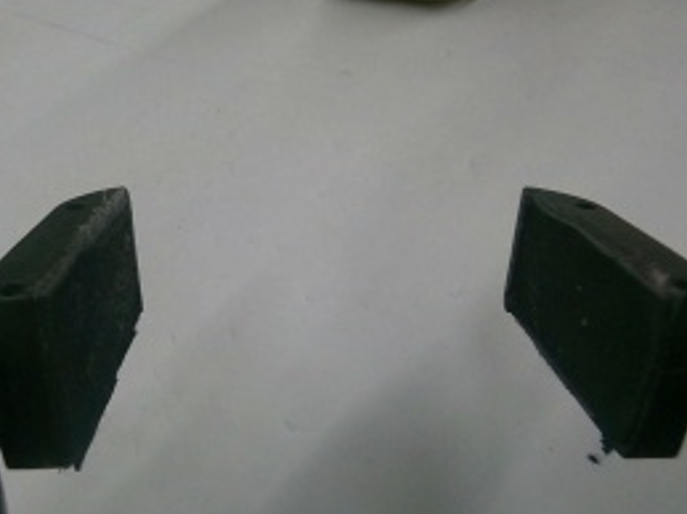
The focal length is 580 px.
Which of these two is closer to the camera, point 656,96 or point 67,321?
point 67,321

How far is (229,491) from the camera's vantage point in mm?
125

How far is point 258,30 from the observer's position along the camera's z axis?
10.08 inches

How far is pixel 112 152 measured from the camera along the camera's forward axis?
0.717 ft

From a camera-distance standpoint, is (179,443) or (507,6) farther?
(507,6)

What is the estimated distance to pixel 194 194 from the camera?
7.57 inches

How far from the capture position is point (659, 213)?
6.01 inches

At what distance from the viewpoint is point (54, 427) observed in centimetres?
7.3

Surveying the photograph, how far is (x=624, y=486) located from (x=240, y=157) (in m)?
0.148

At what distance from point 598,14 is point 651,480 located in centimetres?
16.5

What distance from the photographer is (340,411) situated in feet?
0.436

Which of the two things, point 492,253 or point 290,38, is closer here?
point 492,253

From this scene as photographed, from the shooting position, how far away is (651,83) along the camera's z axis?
0.184 m

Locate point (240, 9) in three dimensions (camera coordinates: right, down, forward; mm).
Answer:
(-50, -119, 274)

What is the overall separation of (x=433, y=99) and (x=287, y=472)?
0.133m

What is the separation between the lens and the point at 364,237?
16.6 cm

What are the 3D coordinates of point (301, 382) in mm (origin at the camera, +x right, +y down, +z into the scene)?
(-11, 31, 139)

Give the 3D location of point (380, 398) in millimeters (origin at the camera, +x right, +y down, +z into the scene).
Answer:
(8, 33, 133)

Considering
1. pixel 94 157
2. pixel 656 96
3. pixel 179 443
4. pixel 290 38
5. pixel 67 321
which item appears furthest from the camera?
pixel 290 38

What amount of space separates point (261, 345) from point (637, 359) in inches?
3.59

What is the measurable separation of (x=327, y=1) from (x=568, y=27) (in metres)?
0.105

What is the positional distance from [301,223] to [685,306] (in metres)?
0.114

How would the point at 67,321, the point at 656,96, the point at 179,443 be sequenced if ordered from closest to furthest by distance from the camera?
the point at 67,321
the point at 179,443
the point at 656,96
